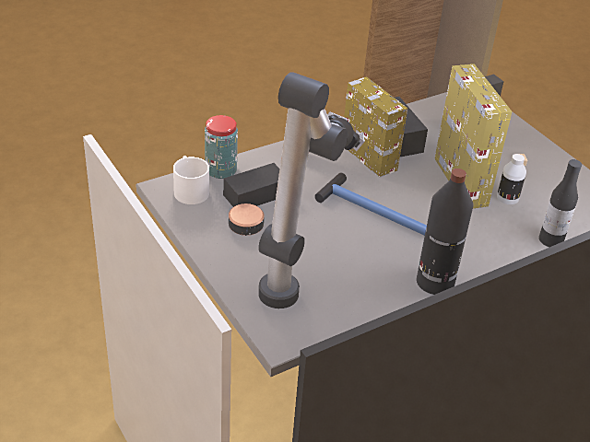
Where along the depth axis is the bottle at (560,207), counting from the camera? Relative to the camera, the bottle at (560,207) sits at a depth of 2.12 metres.
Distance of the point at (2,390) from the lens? The camera sees the point at (2,390) at a depth of 2.88 metres.
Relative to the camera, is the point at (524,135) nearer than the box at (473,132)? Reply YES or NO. NO
